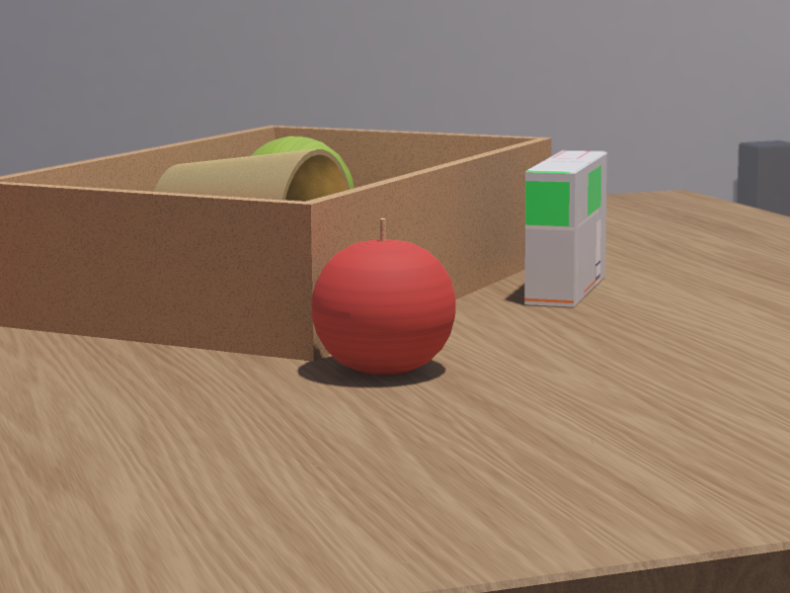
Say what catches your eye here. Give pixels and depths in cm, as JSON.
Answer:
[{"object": "box", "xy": [565, 227], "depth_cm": 93.9}]

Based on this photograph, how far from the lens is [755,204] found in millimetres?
3717

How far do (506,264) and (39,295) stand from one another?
28.1cm

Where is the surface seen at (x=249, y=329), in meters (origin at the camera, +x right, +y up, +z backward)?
(-0.070, -0.016, -0.846)

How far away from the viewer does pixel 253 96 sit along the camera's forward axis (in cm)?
465.6

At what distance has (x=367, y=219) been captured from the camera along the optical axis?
2.857ft

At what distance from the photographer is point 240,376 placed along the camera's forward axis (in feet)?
2.647

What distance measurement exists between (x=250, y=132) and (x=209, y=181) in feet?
0.613

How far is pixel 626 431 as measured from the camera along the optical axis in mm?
710

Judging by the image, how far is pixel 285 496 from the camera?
631 millimetres

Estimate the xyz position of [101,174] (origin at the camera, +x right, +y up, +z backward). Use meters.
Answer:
(-0.166, 0.069, -0.994)

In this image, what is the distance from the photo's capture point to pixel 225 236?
2.765ft

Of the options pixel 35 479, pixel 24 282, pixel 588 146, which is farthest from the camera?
pixel 588 146

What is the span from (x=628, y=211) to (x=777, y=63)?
272.8cm

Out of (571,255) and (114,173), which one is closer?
(571,255)

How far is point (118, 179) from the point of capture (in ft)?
3.314

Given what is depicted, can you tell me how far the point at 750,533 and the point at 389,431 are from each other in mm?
176

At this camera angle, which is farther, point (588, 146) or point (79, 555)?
point (588, 146)
